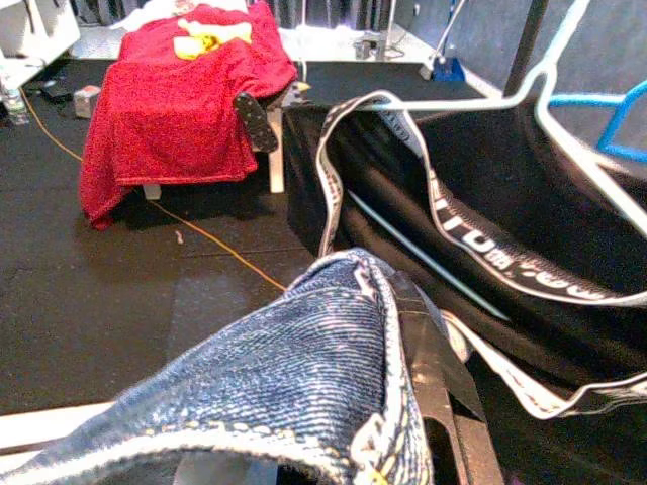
Is the surface at (198,135) nearer to the camera than the surface at (239,380), or the other way round? Return JSON. -> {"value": "surface at (239,380)"}
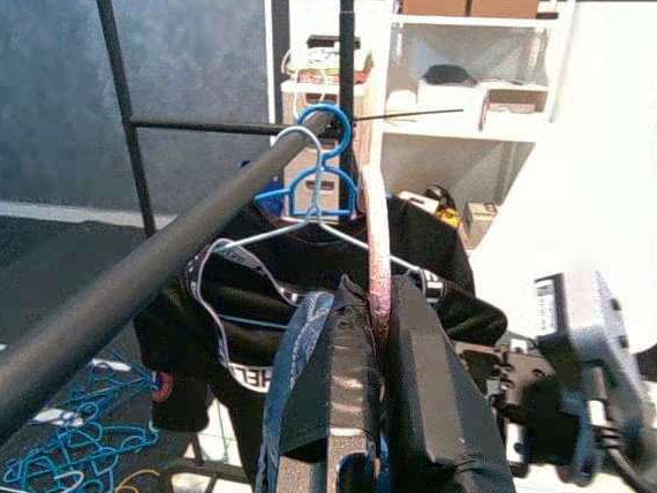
Is the surface at (248,262) nearer to the camera than the surface at (76,487), or the other way round? Return JSON. -> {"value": "surface at (248,262)"}
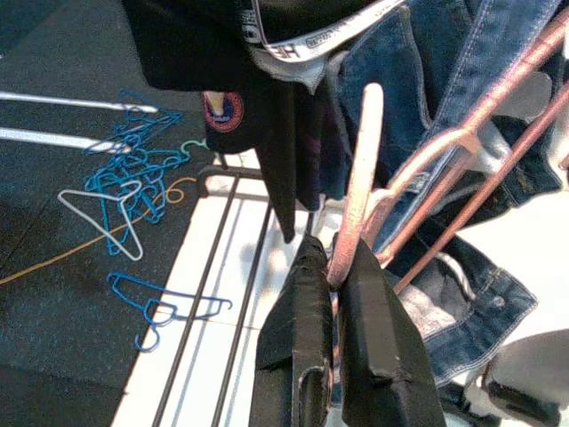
Is the surface at (371,397) nearer to the camera than the surface at (37,356), or the other way round? Return JSON. -> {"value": "surface at (371,397)"}
